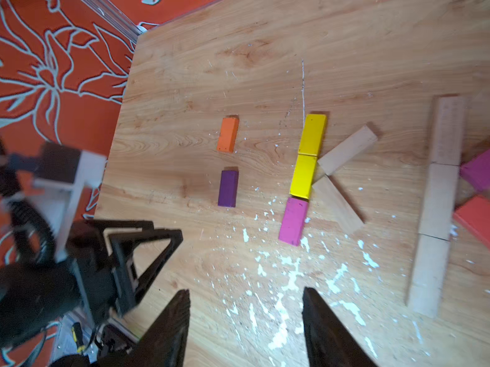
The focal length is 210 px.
Q1. A graduated filter darkens the photo progressively toward its top edge. Which of the yellow block @ 310,144 or the red block @ 478,216 gets darkened more?
a. the yellow block
b. the red block
A1. a.

Q2. If you guide a person sharing the camera's view toward the red block @ 478,216 by clock directions, with 12 straight ahead, is it closer to 9 o'clock or 3 o'clock?
a. 3 o'clock
b. 9 o'clock
A2. a.

Q3. If this shot were displayed unmirrored, unlike a selfie preview, is the yellow block @ 310,144 on the right or left of the red block @ 478,216?
a. right
b. left
A3. b.

Q4. From the camera's view, which side of the gripper, left or right, is opposite the side the magenta block @ 295,211 is on?
a. left
b. right
A4. a.

